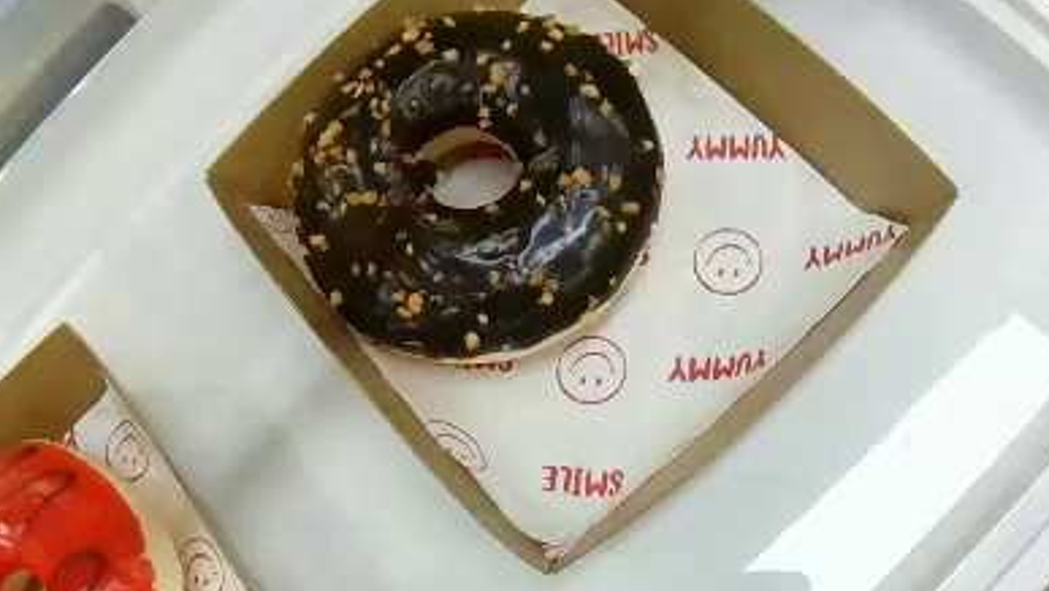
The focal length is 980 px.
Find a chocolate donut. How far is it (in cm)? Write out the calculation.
Pixel: (437, 280)
Endpoints: (296, 210), (659, 158)
Apparent span = √((659 − 296)² + (210 − 158)²) = 367 px
True span ≈ 8.8 cm
Depth = focal length × true span / apparent span = 980 × 8.8 / 367 = 23.5 cm
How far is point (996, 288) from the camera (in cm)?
22.4
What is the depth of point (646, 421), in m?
0.24
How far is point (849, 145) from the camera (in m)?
0.22
